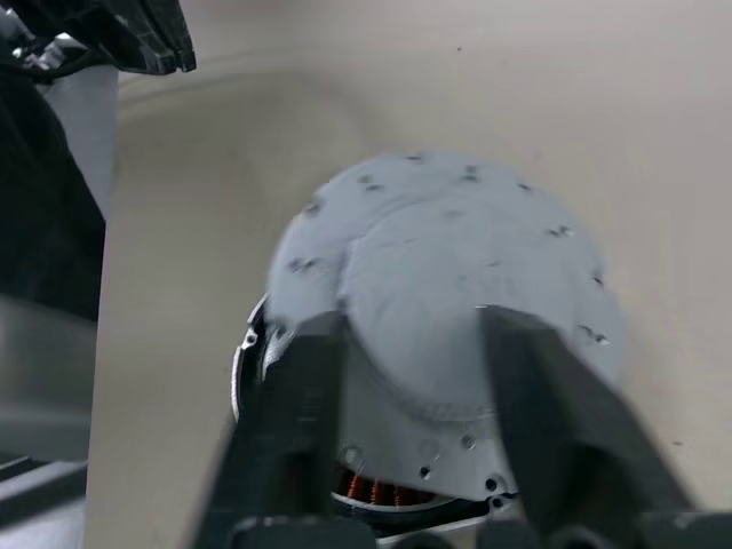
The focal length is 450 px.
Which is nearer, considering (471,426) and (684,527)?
(684,527)

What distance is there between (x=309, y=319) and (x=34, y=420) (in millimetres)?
258

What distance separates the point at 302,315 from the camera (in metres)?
0.101

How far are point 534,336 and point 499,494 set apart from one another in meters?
0.035

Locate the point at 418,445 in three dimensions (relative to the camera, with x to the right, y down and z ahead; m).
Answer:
(0.012, 0.036, 0.098)

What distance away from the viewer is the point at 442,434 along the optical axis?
9.9 centimetres

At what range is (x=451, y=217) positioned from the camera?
4.38 inches

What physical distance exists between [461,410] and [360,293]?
33 millimetres

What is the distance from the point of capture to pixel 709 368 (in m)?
0.144

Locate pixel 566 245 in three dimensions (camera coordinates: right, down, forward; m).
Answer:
(0.052, -0.008, 0.114)

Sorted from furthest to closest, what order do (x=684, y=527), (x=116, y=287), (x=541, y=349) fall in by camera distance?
(x=116, y=287) → (x=541, y=349) → (x=684, y=527)

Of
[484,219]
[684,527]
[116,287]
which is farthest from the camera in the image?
[116,287]

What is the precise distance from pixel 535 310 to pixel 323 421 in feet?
0.198

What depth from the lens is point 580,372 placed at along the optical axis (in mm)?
74

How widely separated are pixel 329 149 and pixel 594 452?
6.81 inches

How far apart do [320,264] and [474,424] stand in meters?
0.050

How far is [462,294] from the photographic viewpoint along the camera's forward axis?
10.3cm

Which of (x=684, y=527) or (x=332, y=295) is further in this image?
(x=332, y=295)

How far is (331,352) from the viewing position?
0.264ft

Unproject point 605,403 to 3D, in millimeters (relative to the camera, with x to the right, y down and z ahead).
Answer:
(37, 19, 69)

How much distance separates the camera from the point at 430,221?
11.0 centimetres

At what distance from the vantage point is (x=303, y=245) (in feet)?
0.359

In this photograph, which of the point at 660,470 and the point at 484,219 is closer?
the point at 660,470
